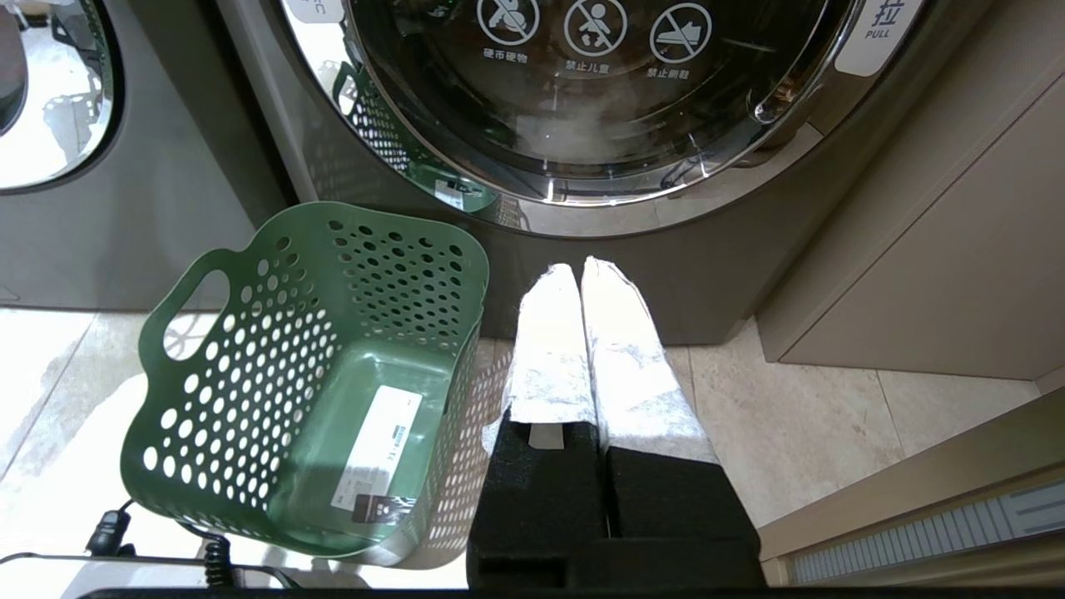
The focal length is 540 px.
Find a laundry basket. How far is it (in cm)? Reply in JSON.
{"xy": [250, 350], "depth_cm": 63.1}
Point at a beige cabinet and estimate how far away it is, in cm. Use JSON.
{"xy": [940, 250], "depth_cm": 63.6}
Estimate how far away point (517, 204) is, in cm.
59.8
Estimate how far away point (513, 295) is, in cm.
76.9
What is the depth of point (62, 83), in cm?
51.9
